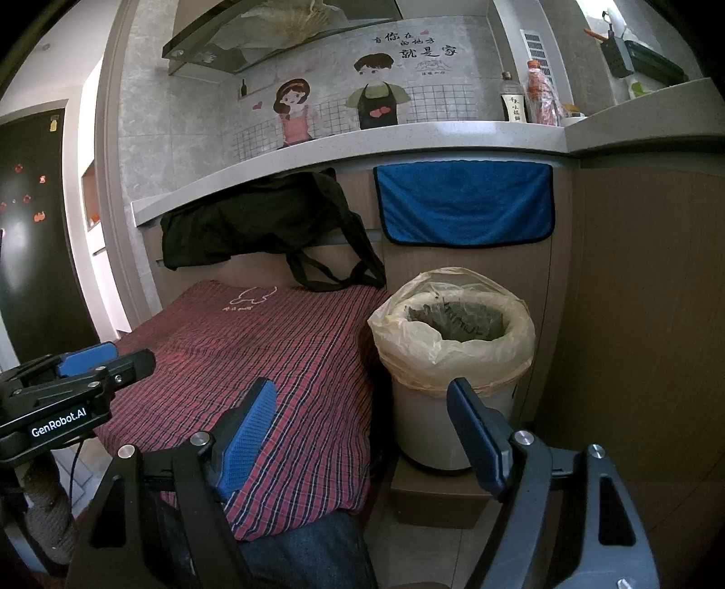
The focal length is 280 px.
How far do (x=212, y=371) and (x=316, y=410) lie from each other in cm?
17.5

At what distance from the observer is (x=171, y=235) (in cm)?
70.9

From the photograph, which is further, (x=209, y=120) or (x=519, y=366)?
(x=209, y=120)

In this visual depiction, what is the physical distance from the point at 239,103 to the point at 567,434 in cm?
176.9

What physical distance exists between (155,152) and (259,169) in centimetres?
75.3

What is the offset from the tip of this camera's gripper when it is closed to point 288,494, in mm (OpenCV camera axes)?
(-76, 156, 104)

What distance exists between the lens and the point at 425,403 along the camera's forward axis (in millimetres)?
379

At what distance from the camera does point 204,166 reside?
1079mm

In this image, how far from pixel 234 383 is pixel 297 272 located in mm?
354

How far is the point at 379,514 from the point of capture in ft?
1.84

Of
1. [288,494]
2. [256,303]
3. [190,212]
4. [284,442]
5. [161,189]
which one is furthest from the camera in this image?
[161,189]

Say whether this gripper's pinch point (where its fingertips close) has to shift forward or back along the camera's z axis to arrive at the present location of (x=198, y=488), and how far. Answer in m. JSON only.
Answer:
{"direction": "back", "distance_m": 0.080}

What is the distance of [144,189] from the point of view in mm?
789

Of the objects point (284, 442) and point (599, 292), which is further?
point (599, 292)

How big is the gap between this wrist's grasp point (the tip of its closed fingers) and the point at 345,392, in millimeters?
283

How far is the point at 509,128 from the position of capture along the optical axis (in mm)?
378

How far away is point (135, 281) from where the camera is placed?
0.81m

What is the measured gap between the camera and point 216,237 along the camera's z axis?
2.242 ft

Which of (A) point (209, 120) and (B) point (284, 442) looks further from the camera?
(A) point (209, 120)

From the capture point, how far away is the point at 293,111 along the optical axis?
1.00 m

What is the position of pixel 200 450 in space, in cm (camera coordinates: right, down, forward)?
(-4.6, 4.1, 6.2)

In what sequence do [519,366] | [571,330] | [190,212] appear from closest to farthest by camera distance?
[519,366] < [571,330] < [190,212]

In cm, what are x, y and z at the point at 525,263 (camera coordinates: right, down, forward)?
(33.6, -8.9, 49.7)

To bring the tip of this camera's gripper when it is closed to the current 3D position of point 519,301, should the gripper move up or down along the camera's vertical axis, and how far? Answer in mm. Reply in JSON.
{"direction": "up", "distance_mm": 45}

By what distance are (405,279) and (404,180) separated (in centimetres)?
20.8

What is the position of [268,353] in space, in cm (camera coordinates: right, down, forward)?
(-14.1, 7.0, 40.4)

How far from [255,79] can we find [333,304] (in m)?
1.28
